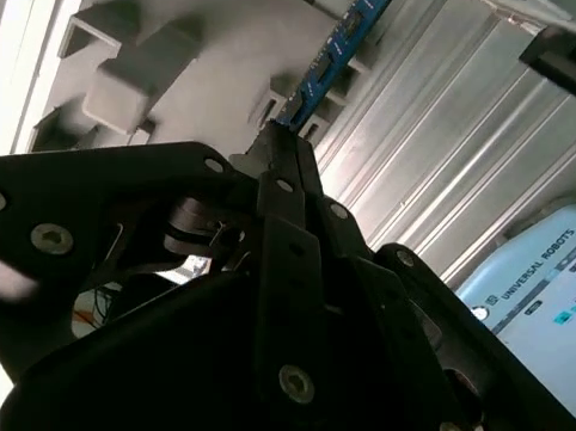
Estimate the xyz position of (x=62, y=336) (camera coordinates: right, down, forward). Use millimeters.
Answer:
(-35, 19, 72)

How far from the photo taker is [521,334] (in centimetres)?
44.8

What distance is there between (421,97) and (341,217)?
0.867 feet

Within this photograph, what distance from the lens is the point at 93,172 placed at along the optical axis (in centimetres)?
9.0

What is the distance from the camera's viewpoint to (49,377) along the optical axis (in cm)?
5.8

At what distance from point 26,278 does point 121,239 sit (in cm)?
3.3

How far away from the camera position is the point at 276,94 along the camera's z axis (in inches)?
13.10

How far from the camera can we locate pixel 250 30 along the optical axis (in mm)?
332

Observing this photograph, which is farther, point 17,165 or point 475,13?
point 475,13

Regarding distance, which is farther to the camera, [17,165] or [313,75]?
[313,75]

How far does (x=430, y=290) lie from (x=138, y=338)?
0.250 feet

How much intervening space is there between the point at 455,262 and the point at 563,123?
0.146 metres

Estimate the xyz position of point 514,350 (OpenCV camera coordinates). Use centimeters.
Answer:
(20.8, 12.4, 45.9)

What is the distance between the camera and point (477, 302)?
424mm

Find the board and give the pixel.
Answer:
[347, 24]

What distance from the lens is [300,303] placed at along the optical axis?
0.084 m

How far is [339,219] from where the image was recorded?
12.9cm

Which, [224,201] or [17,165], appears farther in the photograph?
[224,201]
